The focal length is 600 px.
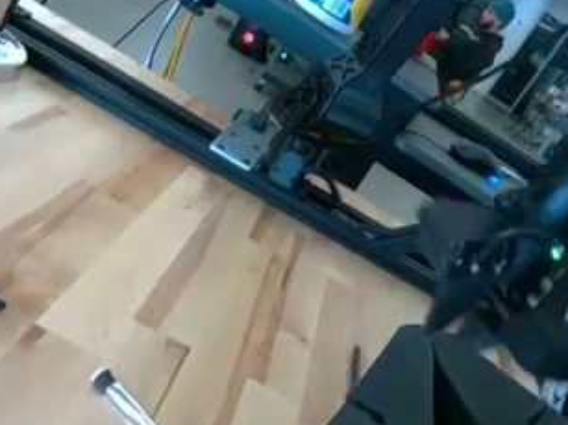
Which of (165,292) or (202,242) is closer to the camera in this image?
(165,292)

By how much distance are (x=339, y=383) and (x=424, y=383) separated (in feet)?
1.326

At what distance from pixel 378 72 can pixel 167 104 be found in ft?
0.818

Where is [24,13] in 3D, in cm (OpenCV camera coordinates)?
(-27.2, -21.1, 70.5)

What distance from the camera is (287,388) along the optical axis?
431mm

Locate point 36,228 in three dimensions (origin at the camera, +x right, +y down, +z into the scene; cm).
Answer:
(-17.1, 1.2, 45.1)

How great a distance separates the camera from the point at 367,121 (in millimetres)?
619

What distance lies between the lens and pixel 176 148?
0.669 meters

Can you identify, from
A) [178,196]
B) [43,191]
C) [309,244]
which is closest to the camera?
[43,191]

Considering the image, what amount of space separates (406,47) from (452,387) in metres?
0.541

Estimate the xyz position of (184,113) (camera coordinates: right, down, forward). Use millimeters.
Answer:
(-109, -110, 709)

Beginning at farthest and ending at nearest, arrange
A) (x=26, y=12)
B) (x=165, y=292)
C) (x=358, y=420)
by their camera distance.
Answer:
(x=26, y=12)
(x=165, y=292)
(x=358, y=420)

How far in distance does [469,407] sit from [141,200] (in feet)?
1.645

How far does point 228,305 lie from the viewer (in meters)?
0.483

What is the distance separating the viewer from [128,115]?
0.667m

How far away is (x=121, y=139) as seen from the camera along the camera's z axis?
0.628 meters

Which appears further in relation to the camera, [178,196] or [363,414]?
[178,196]

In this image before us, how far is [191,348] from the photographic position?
16.57 inches

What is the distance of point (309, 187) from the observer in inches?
28.22

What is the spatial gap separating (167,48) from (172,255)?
0.823m

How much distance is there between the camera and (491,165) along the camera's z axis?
1.054 meters

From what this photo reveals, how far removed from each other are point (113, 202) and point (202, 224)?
81 mm

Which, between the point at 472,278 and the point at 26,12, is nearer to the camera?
the point at 472,278
